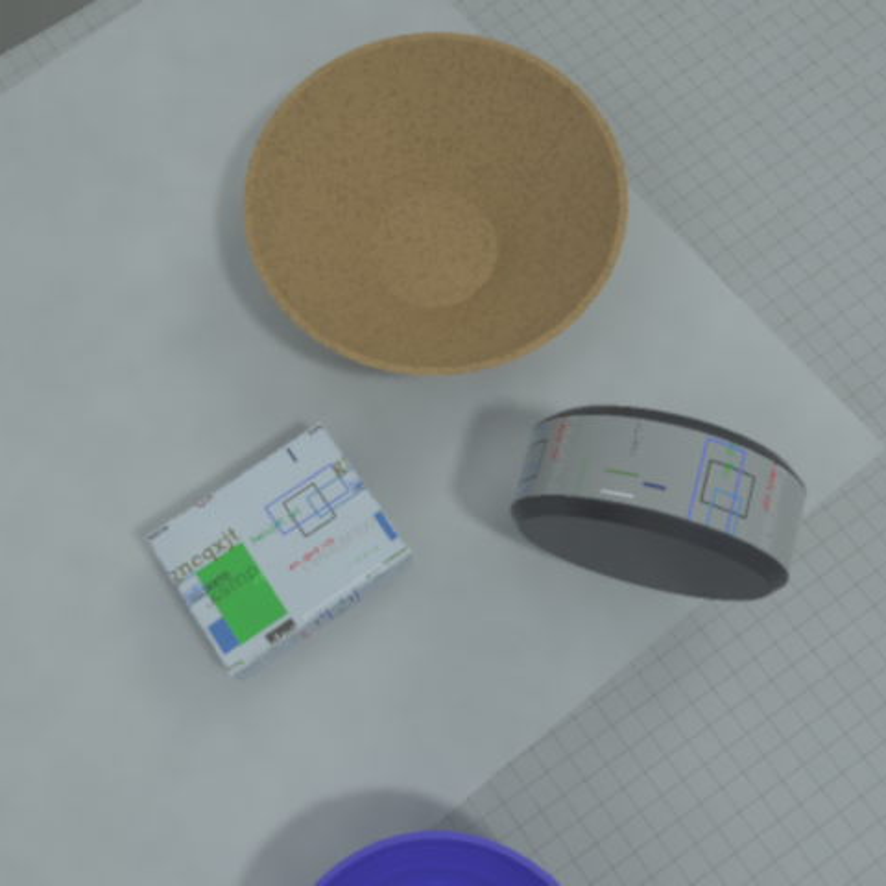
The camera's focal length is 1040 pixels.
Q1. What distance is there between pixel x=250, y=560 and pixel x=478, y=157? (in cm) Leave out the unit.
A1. 17.6

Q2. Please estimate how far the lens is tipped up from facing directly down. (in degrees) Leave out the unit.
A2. 16

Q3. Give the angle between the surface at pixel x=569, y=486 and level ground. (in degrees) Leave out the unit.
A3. 43

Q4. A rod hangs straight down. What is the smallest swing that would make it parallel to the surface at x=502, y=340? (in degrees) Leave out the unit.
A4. 42

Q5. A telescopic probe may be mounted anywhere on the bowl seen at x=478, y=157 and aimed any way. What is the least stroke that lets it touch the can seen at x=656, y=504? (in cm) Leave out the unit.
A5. 2.4

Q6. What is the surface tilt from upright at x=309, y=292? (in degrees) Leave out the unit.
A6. 43

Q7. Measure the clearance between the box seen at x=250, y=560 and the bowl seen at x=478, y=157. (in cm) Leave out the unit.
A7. 2.6

